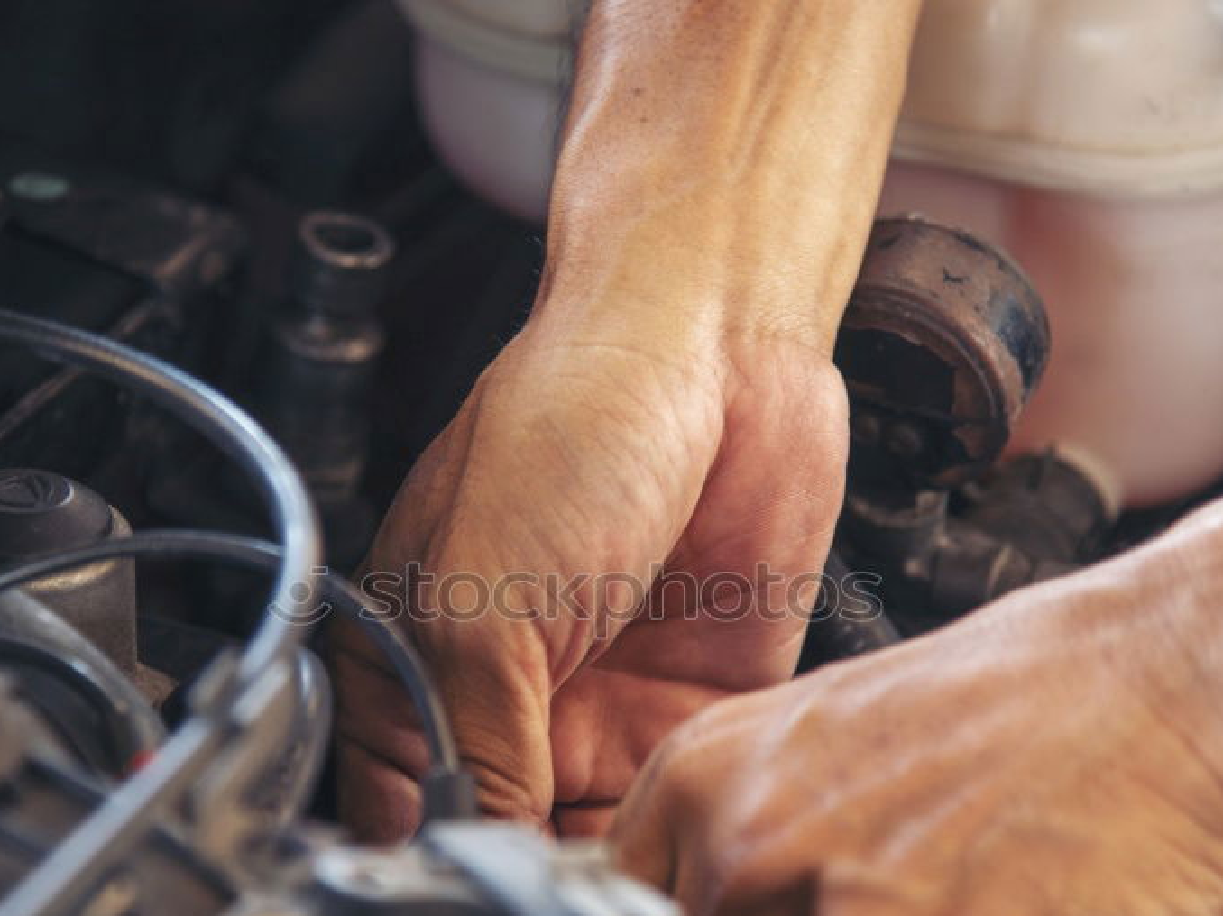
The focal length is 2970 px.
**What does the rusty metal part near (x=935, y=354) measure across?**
I'd put it at 49mm.

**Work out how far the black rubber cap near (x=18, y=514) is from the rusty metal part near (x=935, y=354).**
About 224mm apart.

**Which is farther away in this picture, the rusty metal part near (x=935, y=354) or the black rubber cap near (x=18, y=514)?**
The rusty metal part is more distant.

